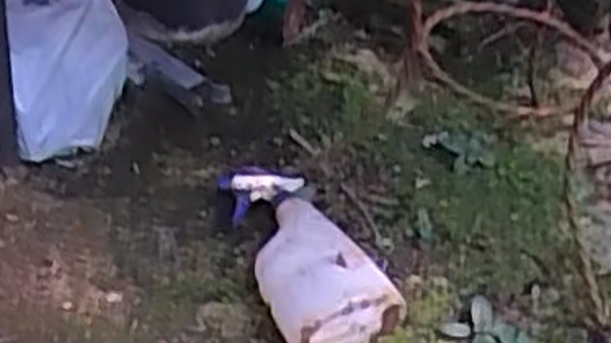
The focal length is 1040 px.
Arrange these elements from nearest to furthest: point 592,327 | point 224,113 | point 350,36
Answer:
1. point 592,327
2. point 224,113
3. point 350,36

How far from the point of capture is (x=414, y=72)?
1330 millimetres

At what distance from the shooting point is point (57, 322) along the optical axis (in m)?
1.023

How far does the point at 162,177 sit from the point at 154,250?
125 mm

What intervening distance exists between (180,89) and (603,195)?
53.8 cm

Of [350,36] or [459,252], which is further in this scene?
[350,36]

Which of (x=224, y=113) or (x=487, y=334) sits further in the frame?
(x=224, y=113)

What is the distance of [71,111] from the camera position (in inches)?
46.18

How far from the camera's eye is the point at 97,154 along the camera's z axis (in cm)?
120.0

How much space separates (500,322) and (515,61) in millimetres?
505

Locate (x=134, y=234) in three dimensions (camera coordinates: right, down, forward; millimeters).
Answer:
(-187, 69, 1125)

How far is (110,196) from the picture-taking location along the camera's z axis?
117.2 centimetres

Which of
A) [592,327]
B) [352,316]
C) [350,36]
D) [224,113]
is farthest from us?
[350,36]

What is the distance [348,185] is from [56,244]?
34.4cm

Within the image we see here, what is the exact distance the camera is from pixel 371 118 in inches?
51.94

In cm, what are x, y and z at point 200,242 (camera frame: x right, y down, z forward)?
(-11.6, 7.8, 113.5)

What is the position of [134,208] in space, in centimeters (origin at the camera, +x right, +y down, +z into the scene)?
(-19.4, 4.2, 116.8)

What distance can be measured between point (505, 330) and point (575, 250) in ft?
0.472

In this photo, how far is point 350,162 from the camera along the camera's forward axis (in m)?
1.238

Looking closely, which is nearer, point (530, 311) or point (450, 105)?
point (530, 311)

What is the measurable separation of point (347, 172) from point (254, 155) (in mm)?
111

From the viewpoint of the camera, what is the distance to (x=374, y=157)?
1.256 metres

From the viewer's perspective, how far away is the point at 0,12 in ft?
3.555
